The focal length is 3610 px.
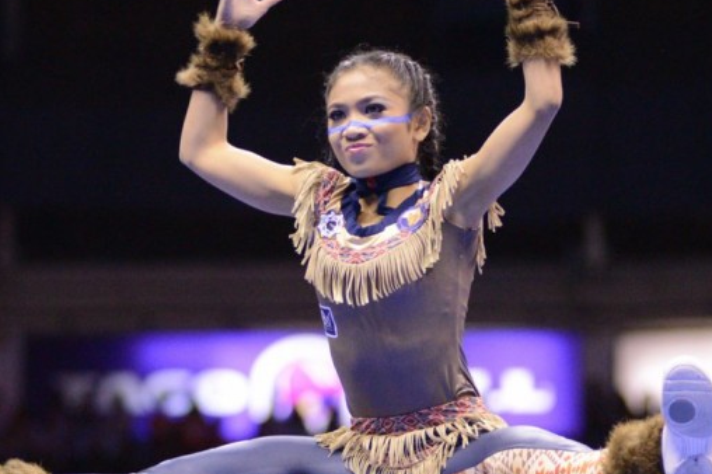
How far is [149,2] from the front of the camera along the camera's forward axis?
26275 mm

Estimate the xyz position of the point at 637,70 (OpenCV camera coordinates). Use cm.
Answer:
(189, -112, 2430)

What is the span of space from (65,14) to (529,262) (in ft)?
13.2

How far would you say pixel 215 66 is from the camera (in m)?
8.52

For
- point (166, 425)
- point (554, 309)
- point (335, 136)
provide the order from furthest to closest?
1. point (554, 309)
2. point (166, 425)
3. point (335, 136)

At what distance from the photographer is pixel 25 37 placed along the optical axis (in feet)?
85.7

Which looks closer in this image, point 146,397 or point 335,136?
point 335,136

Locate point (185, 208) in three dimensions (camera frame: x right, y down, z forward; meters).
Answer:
(-1.16, -0.20, 24.56)

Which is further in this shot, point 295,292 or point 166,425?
point 295,292

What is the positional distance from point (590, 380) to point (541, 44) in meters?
18.2

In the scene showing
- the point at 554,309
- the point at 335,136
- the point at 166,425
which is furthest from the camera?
the point at 554,309

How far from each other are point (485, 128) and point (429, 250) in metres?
14.9

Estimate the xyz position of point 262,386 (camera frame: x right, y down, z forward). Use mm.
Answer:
(-700, 1121, 27106)

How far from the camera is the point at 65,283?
2728 cm

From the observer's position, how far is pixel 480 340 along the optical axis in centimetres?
2711

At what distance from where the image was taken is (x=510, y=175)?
769 centimetres

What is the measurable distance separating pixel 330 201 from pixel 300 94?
51.2ft

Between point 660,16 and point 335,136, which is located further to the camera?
point 660,16

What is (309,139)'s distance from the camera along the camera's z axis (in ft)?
74.6

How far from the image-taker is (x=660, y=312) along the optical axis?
1070 inches

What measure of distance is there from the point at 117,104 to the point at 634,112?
3.44 meters

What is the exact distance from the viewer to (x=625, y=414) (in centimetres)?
2312

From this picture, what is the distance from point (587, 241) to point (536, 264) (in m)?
0.50
